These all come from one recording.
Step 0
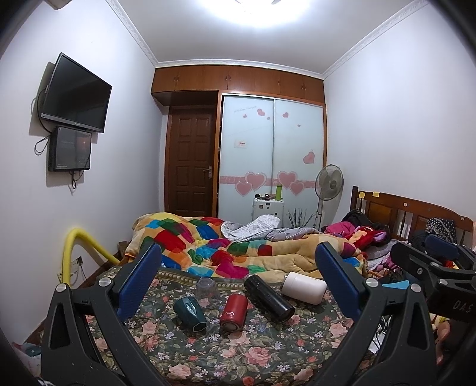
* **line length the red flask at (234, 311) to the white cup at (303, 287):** 215 mm
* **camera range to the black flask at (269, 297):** 439 mm
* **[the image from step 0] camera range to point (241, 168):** 2343 mm
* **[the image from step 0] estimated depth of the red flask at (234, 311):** 389 mm
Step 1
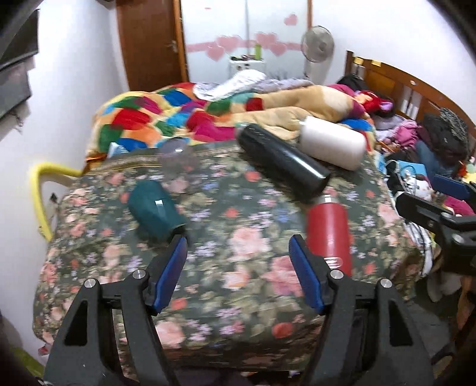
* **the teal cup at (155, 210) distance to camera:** 223 mm
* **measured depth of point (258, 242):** 245 mm
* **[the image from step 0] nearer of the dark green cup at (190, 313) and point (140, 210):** The dark green cup at (190, 313)
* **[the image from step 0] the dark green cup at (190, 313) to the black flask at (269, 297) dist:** 216 mm
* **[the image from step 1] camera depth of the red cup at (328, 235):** 189 mm
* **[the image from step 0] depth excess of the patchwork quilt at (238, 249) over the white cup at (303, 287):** 539 mm
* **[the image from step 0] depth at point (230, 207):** 2386 mm
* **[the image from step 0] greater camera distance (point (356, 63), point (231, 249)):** Point (356, 63)
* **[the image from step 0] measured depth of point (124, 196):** 1757 mm
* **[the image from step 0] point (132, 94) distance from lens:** 1618 mm
